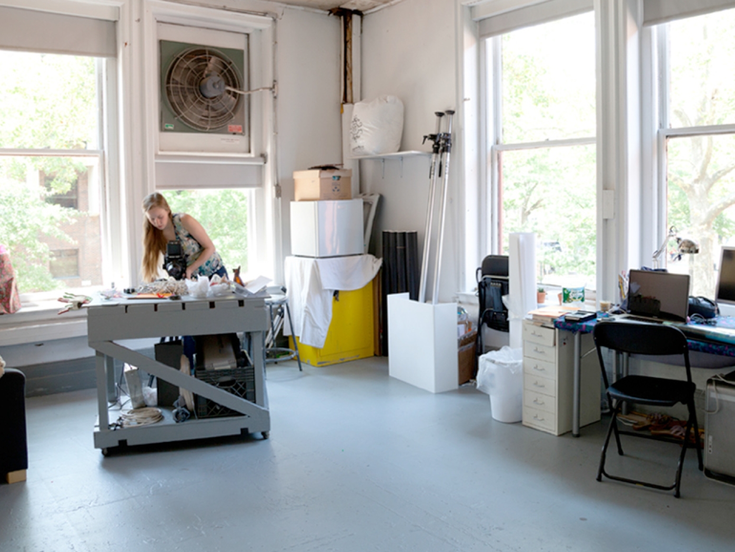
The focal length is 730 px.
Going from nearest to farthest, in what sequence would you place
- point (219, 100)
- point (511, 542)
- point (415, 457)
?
point (511, 542), point (415, 457), point (219, 100)

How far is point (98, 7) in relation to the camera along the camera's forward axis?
226 inches

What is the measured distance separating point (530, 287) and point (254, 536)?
8.37 feet

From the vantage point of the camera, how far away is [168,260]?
15.6 feet

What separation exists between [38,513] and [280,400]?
1.97m

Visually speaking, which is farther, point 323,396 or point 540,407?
point 323,396

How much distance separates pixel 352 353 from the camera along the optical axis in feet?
21.3

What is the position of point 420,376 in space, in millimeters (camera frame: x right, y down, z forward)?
(393, 750, 5431)

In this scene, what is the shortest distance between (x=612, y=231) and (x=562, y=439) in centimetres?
140

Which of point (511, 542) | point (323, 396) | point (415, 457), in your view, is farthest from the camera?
point (323, 396)

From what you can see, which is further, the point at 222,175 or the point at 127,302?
the point at 222,175

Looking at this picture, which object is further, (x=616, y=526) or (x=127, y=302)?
(x=127, y=302)

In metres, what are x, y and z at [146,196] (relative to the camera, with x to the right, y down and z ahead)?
(-1.70, -0.61, 5.76)

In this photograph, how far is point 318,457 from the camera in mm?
4091

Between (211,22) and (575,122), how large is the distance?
3223 mm

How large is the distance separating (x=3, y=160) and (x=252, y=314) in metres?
2.55

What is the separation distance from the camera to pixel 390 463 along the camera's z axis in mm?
3955

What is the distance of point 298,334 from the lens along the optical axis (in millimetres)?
6173

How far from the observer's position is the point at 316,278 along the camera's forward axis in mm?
6108

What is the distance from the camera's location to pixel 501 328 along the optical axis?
535 centimetres

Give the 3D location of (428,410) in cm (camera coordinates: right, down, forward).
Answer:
(41, 90, 489)

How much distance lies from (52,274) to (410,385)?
290 centimetres

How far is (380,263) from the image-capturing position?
6486 millimetres
